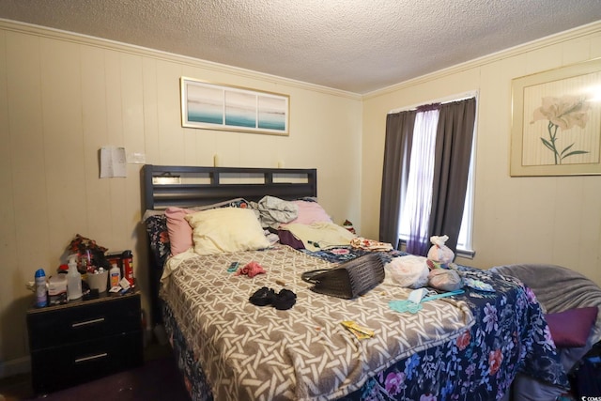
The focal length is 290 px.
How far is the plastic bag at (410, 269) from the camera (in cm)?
152.7
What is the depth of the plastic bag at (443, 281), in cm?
145.1
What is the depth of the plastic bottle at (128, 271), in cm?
212.7
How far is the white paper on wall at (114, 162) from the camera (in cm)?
229.5
